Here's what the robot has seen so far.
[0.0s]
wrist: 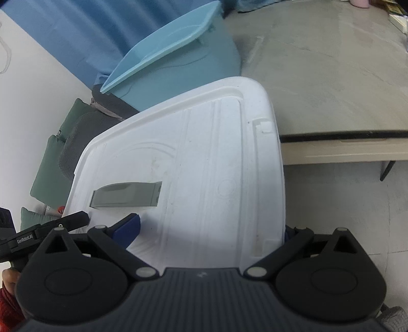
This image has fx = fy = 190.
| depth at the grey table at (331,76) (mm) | 235 |
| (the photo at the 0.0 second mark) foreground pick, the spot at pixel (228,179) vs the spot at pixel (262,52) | spot at pixel (228,179) |
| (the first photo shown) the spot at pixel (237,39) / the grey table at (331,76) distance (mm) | 337 |
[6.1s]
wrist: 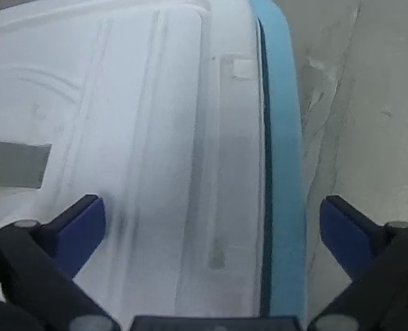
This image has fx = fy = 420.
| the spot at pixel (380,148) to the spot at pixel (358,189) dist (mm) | 41 |
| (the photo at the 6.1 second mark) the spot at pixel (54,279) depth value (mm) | 72 |
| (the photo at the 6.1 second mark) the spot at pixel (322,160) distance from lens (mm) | 326 |
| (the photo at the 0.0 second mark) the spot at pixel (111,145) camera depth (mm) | 231 |
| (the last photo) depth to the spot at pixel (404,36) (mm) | 360 |
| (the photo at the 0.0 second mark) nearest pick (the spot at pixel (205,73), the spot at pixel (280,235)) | spot at pixel (280,235) |
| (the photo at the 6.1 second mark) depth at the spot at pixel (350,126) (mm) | 333 |
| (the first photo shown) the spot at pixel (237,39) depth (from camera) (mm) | 451 |
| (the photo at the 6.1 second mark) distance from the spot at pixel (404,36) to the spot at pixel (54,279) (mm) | 390 |
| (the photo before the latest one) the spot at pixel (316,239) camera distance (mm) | 80 |
